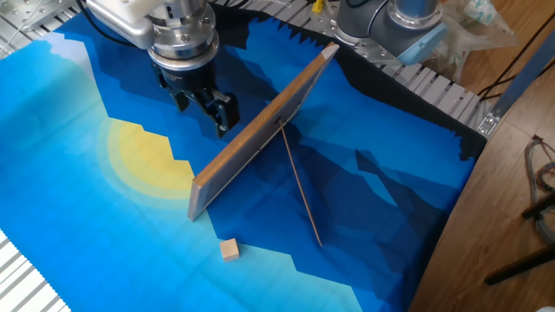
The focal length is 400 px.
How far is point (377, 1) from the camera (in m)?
0.891
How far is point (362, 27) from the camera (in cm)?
93.7
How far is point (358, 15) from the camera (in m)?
0.923
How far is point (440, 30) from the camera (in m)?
0.840
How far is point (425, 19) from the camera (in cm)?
80.9
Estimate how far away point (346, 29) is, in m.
0.982
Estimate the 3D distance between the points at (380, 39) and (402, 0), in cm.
12.6
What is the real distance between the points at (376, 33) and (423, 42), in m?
0.114
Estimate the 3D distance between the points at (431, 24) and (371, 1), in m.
0.149
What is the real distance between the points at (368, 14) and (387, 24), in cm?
5.8
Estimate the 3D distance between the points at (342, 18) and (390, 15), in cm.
15.9
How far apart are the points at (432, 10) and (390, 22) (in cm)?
8.9
